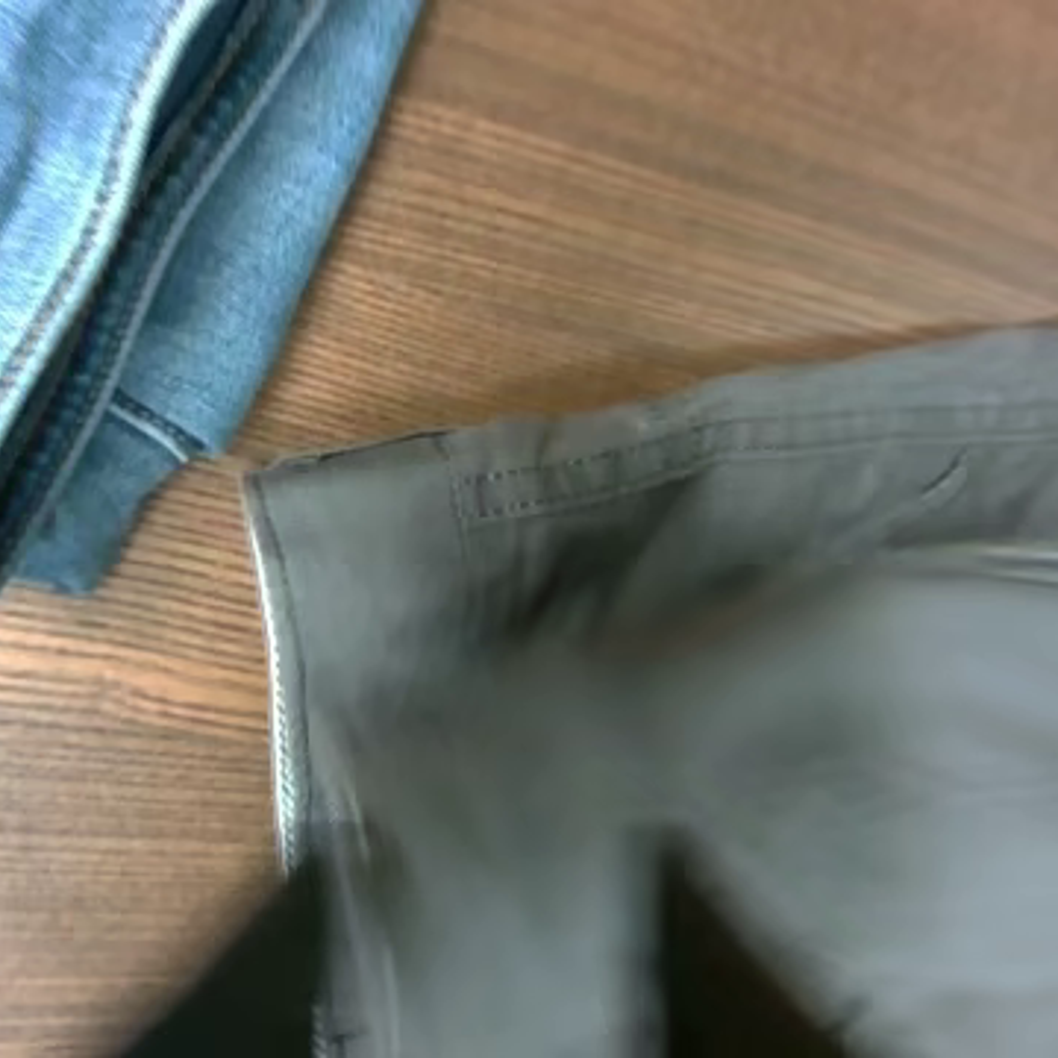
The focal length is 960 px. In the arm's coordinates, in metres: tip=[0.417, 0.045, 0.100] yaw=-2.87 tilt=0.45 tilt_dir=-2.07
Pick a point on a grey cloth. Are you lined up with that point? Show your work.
Grey cloth: pixel (944, 618)
Going straight down, the gripper lands at: (326, 625)
Error right in the picture: about 0.155 m
Error up in the picture: about -0.008 m
Picture right, in the arm's axes = (cos(yaw), sin(yaw)) = (cos(-2.87), sin(-2.87)) = (-0.963, -0.268)
Picture up, in the arm's axes = (-sin(yaw), cos(yaw)) = (0.268, -0.963)
Move = error right * picture right + error up * picture up = 0.155 * (-0.963, -0.268) + (-0.008) * (0.268, -0.963) = (-0.151, -0.034) m
New position = tip + move = (0.417, 0.045) + (-0.151, -0.034) = (0.266, 0.011) m
Length of the move = sqrt((-0.151)^2 + (-0.034)^2) = 0.155 m
Lined up (within 0.02 m)? 0.155 >= 0.02, so no
